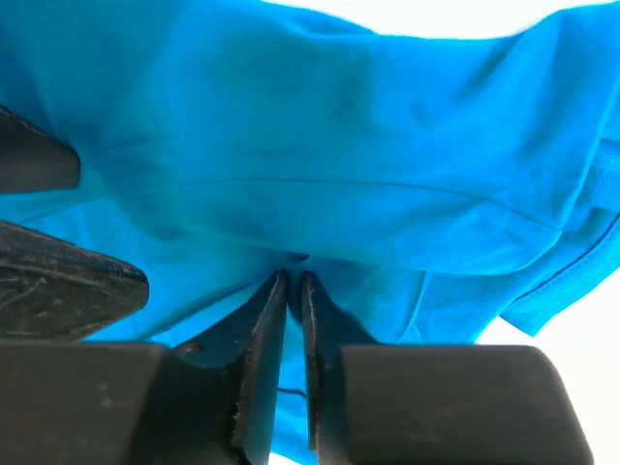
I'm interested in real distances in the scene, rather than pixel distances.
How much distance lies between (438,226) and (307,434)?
12.8 cm

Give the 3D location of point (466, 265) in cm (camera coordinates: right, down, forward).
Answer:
(5.0, 0.9, 12.1)

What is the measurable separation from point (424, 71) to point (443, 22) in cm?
1.7

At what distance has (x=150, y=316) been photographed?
0.525ft

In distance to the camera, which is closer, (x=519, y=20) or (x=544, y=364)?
(x=544, y=364)

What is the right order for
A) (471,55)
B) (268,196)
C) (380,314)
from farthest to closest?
(380,314)
(268,196)
(471,55)

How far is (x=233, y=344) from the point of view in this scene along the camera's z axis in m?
0.078

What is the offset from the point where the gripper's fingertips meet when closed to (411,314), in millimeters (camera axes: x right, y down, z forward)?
(46, 14, 1)

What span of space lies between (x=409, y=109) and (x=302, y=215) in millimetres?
46

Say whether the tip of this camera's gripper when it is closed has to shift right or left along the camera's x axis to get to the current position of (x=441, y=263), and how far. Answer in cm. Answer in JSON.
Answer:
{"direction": "right", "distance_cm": 4.8}

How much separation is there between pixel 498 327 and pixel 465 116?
0.317 feet

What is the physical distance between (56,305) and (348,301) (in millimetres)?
98

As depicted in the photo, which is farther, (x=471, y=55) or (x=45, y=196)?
(x=45, y=196)

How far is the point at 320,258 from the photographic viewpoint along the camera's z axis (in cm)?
14.3

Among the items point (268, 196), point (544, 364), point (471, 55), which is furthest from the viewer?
point (268, 196)

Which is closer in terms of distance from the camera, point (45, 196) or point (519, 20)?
point (519, 20)

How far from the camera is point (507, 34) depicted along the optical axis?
4.33 inches

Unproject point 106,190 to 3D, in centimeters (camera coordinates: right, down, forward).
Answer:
(-7.5, -1.8, 13.8)

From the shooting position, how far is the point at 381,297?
0.149 meters

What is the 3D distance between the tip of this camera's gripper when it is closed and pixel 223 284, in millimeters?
28

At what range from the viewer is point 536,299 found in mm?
147

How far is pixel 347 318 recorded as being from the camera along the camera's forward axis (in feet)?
0.314

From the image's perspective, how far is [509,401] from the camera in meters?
0.030

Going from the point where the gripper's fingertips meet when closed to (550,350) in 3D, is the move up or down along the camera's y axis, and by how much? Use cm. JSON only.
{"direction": "down", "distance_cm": 3.3}

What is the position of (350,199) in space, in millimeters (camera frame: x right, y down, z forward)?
(13, -13, 124)

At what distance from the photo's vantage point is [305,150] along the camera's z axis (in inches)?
4.78
